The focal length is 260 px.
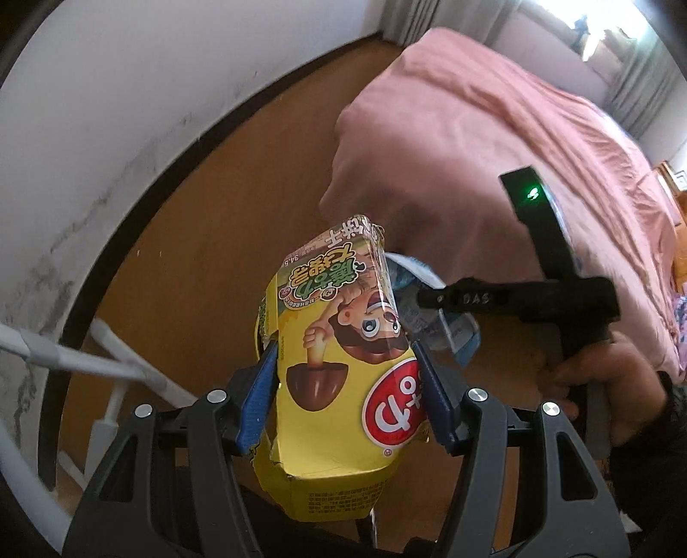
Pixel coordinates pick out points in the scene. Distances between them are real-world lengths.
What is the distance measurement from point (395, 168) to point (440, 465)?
708 mm

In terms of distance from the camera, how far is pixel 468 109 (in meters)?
0.487

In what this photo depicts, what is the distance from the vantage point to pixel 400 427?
0.082 metres

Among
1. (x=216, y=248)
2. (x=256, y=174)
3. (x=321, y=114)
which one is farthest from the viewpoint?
(x=321, y=114)

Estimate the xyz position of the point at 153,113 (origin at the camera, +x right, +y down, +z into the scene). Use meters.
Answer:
(-0.529, -0.455, 0.475)

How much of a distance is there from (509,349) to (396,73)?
2.787 feet

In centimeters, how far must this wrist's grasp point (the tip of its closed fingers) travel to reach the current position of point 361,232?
6.1

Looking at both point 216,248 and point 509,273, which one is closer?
point 509,273

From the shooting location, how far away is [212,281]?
638mm

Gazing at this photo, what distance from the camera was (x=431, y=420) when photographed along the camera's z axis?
0.080 metres

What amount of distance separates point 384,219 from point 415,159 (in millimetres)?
114

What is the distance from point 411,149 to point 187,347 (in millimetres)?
645

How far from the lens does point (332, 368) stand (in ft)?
0.314

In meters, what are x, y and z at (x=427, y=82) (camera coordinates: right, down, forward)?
(0.204, -0.483, 0.497)

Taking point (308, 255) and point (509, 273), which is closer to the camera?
point (308, 255)

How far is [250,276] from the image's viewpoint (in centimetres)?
66.3

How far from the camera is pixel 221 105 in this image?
737mm

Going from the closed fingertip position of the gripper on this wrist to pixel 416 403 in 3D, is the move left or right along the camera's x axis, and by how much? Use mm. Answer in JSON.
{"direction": "right", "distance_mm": 27}

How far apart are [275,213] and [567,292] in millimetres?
749

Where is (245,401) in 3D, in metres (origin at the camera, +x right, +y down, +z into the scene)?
(-0.031, 0.039, 0.072)

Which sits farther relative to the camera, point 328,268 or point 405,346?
point 328,268

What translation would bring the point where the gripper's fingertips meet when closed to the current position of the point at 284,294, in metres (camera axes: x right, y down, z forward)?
(-0.031, -0.026, 0.003)

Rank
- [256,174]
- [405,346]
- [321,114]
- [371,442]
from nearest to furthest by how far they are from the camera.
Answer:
[371,442], [405,346], [256,174], [321,114]

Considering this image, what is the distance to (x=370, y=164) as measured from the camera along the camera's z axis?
369 millimetres

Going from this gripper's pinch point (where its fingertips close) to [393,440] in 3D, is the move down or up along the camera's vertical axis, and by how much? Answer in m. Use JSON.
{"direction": "down", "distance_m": 0.022}

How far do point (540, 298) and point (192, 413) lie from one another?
17.9cm

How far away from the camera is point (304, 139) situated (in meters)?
0.914
